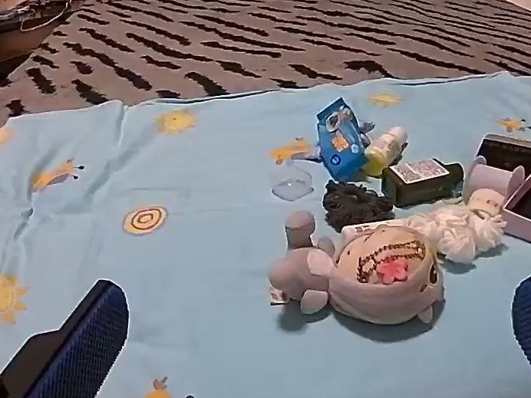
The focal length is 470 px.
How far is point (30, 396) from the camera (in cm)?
6.5
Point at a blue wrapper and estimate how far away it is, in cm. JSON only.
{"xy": [342, 133], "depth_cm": 50.7}
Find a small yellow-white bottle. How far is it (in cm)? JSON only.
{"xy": [386, 147], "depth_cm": 50.5}
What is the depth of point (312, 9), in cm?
122.8
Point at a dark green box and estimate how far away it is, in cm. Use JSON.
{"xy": [423, 182], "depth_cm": 44.6}
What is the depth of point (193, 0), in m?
1.459
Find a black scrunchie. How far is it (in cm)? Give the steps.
Position in the image: (354, 206)
Edges: (324, 209), (380, 195)
Span in the image = sqrt((380 - 324)^2 + (209 - 195)^2) = 58 px
Physical span: about 5.3 cm
Distance = focal length * physical span / span in the image = 470 * 5.3 / 58 = 42.9 cm
